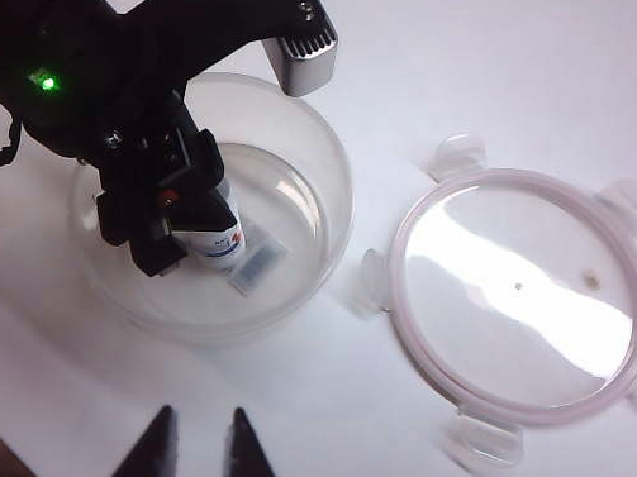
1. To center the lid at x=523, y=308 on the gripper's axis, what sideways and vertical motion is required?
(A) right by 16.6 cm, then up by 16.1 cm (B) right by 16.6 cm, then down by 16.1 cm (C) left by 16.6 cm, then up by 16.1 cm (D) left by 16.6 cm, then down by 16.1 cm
(B) right by 16.6 cm, then down by 16.1 cm
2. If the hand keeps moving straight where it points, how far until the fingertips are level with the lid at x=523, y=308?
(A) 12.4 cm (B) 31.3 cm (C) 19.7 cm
(C) 19.7 cm
